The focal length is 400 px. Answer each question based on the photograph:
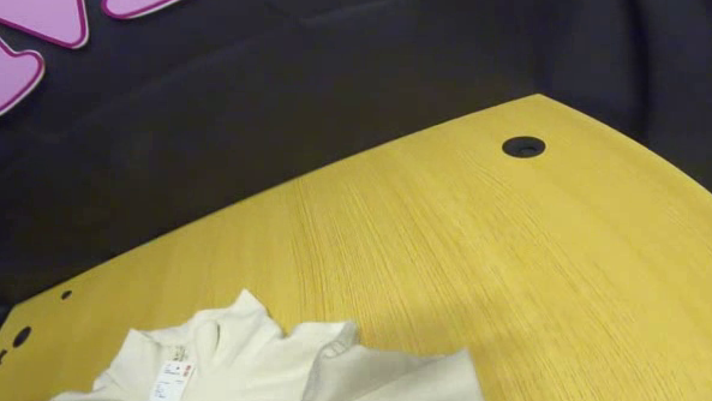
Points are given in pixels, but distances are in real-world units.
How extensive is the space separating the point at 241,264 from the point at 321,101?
9.74 inches

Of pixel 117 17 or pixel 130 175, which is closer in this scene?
pixel 117 17

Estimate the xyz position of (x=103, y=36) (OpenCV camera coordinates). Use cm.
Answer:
(-24.3, -21.6, 31.2)

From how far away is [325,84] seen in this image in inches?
18.03

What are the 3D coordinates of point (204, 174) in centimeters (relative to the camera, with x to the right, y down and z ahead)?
(-19.7, -4.3, 48.0)

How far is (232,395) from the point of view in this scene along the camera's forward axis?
0.821 ft

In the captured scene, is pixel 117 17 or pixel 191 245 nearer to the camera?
pixel 117 17

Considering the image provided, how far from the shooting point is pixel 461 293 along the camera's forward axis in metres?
0.294

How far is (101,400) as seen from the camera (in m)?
0.264

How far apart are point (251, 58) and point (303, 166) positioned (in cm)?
18.9

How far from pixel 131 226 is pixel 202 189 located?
12.4cm

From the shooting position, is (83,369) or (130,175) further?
(130,175)

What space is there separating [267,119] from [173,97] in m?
0.118

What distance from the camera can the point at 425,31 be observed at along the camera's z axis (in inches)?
18.04

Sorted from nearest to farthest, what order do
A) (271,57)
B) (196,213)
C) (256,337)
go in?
(256,337), (271,57), (196,213)

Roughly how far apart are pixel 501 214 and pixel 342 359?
0.773 feet

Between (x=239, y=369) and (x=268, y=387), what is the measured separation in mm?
37

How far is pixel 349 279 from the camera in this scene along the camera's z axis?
1.142 feet

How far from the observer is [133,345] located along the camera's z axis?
0.322 m

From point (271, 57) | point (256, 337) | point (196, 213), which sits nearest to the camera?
point (256, 337)

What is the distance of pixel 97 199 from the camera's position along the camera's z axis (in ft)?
1.407

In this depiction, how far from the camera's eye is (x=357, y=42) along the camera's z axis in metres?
0.439

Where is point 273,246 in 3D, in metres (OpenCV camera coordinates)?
(-0.094, 0.059, 0.426)
